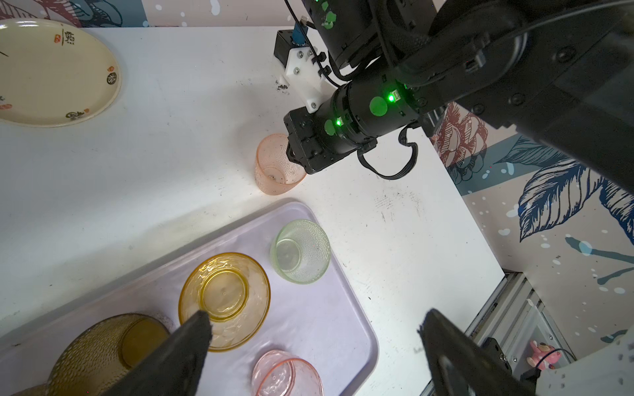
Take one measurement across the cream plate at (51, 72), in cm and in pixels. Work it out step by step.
Real size ≈ 14.2 cm
Edges: (61, 22), (61, 126)
Size in pixels = 126 − 22 = 104 px
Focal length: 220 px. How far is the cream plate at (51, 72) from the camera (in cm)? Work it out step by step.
Distance from the camera = focal length × real size ÷ size in pixels = 220 × 14.2 ÷ 104 = 30.0 cm
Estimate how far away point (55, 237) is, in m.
0.250
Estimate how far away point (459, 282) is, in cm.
47.1
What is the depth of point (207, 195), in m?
0.326
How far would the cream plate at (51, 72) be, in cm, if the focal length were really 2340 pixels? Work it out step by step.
Distance from the camera = focal length × real size ÷ size in pixels = 2340 × 14.2 ÷ 104 = 319.5 cm
